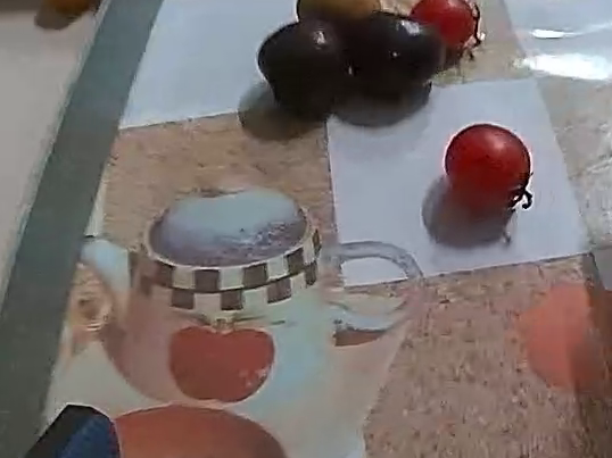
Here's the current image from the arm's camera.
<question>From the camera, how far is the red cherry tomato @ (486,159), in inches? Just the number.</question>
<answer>7.0</answer>
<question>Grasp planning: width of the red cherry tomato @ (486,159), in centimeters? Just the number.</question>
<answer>2.2</answer>
